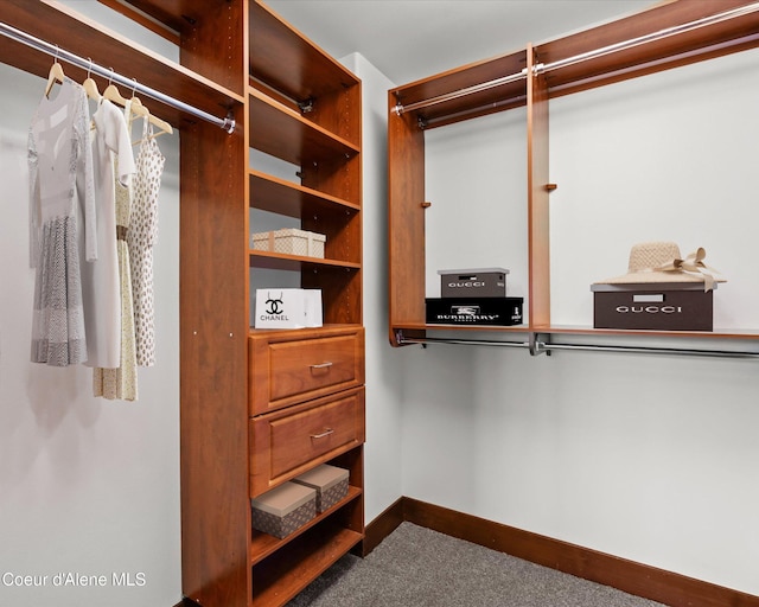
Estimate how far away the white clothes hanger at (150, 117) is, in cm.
115.8
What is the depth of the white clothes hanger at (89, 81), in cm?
113.4
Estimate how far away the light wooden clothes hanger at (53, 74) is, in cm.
107.4
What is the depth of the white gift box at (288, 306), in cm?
163.2
